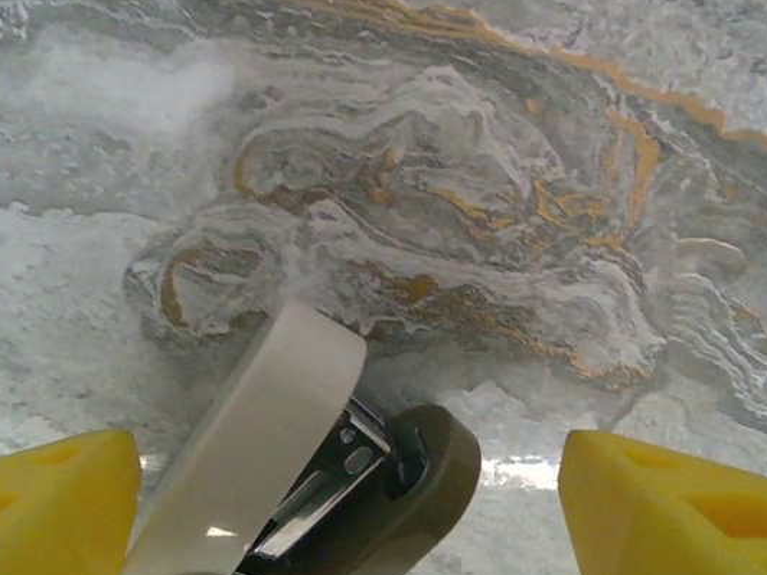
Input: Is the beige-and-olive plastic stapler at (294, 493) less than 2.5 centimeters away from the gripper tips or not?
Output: yes
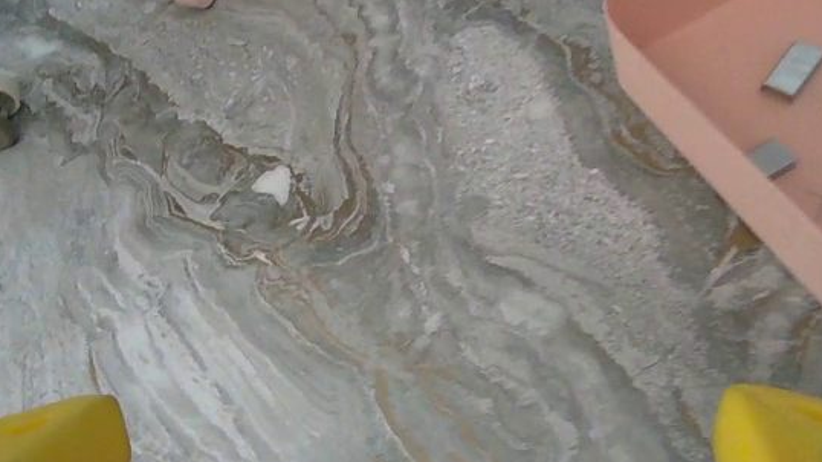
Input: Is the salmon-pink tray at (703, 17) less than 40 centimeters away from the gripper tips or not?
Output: yes
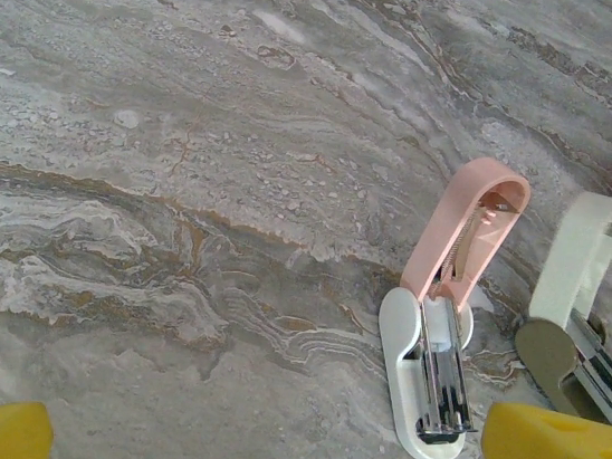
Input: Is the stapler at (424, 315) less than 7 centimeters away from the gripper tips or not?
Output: no
